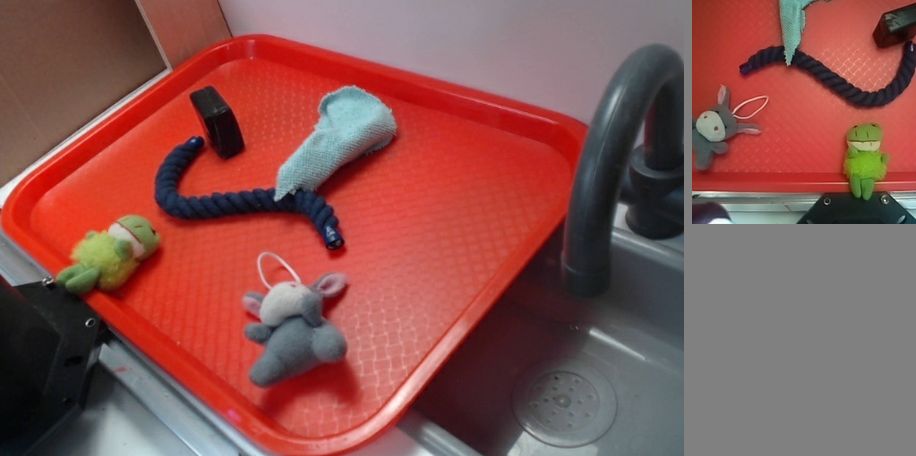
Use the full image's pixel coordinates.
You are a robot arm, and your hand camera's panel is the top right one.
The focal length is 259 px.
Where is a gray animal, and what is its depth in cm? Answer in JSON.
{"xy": [708, 131], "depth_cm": 24.1}
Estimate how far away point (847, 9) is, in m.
0.311
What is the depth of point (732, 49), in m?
0.295
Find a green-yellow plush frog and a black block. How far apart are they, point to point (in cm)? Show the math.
Green-yellow plush frog: at (864, 157), depth: about 26.1 cm
Black block: at (900, 23), depth: about 27.2 cm
Gap in the image plane: about 14.5 cm
Depth gap = 27.2 - 26.1 = 1.1 cm
Distance = sqrt(gap in the image plane^2 + depth gap^2) = sqrt(14.5^2 + 1.1^2) = 14.5 cm
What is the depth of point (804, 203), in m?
0.272
